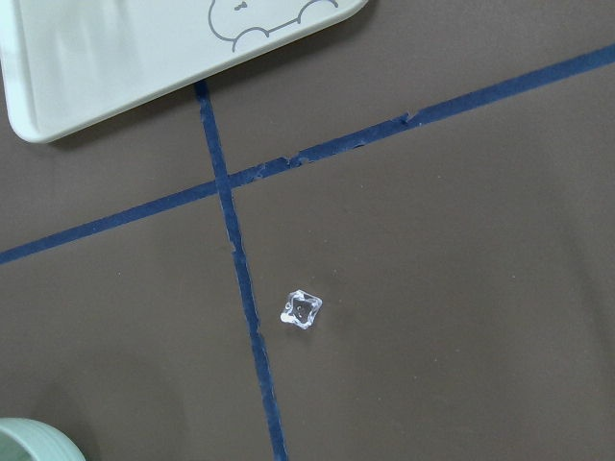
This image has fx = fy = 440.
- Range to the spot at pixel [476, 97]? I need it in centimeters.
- 26 cm
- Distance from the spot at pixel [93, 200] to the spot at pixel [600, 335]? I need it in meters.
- 0.35 m
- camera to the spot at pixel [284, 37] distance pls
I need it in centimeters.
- 30 cm
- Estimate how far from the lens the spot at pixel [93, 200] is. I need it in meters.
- 0.35 m
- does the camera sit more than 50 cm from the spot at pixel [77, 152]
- no
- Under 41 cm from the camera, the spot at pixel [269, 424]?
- yes
